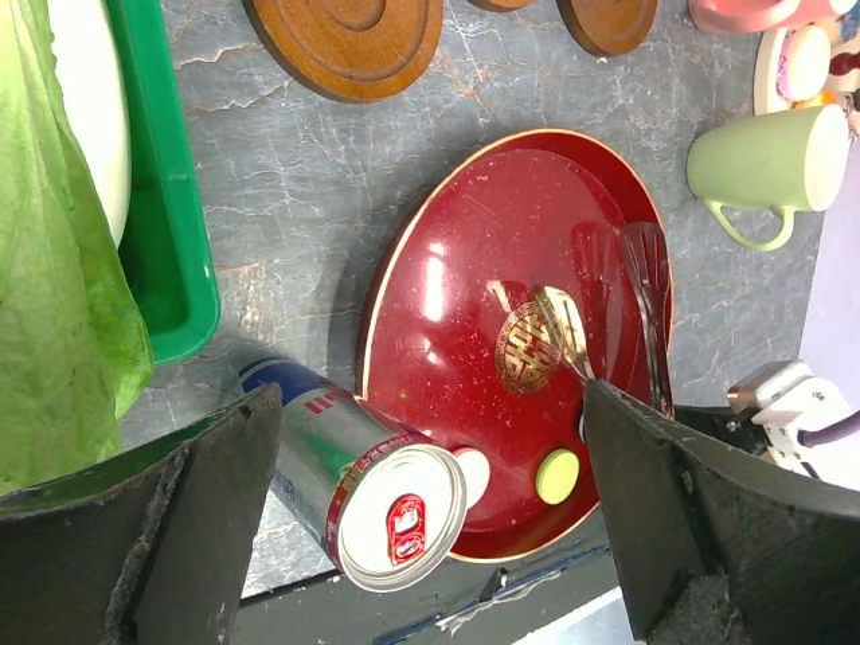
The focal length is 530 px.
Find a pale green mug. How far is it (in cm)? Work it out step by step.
Position in the image: (777, 161)
Edge pixels: (761, 116), (783, 243)
Size in the image = √((783 - 761)² + (243 - 116)²) = 129 px
True size ≈ 10.6 cm
Depth = focal length × true size / size in the image = 530 × 10.6 / 129 = 43.6 cm
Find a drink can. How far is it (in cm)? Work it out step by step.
Position in the image: (378, 493)
Edge pixels: (302, 524), (378, 411)
Size in the image = √((378 - 302)² + (524 - 411)²) = 136 px
True size ≈ 4.6 cm
Depth = focal length × true size / size in the image = 530 × 4.6 / 136 = 17.9 cm
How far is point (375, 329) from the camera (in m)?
0.306
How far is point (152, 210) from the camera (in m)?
0.193
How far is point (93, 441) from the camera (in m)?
0.128
